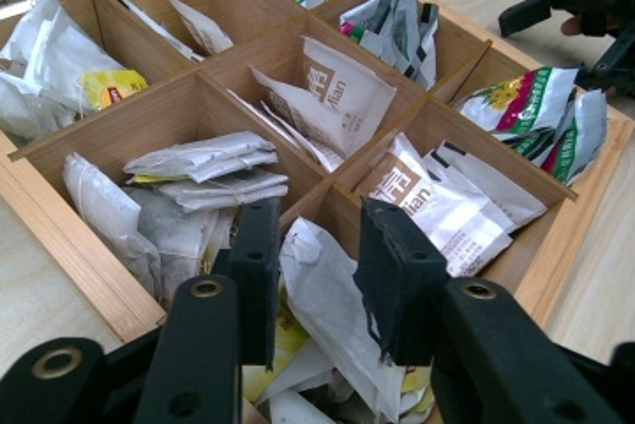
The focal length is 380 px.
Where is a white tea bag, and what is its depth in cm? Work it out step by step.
Pixel: (108, 209)
Edge pixels: (65, 160), (160, 268)
Span in pixels = √((160 - 65)² + (268 - 160)²) = 144 px
True span ≈ 4.7 cm
Distance = focal length · true span / span in pixels = 380 · 4.7 / 144 = 12.4 cm
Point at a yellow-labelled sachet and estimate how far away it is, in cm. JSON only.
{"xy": [108, 85], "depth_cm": 15.1}
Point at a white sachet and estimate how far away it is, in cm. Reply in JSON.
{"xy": [318, 267], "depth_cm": 10.2}
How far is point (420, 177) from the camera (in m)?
0.16
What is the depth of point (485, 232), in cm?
16.6
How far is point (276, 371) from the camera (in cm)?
11.1
